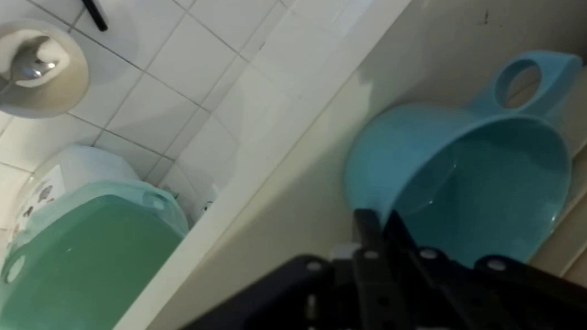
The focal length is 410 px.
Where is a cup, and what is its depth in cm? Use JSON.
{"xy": [465, 162], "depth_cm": 22.1}
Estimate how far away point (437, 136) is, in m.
0.155
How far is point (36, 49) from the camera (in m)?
0.528
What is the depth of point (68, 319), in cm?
53.6
